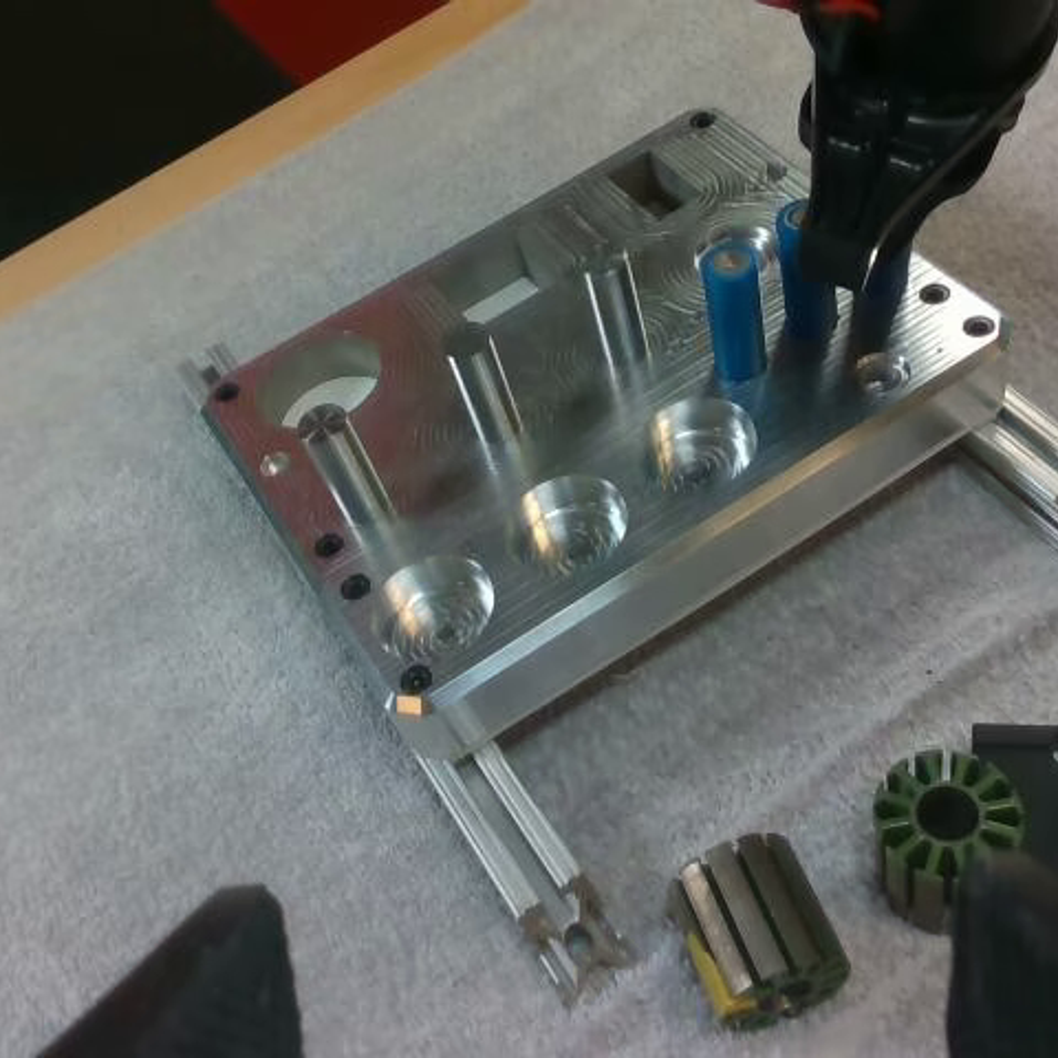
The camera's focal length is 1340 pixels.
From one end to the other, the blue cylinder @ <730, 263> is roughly 47 mm.
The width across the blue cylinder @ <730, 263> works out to 17 mm.
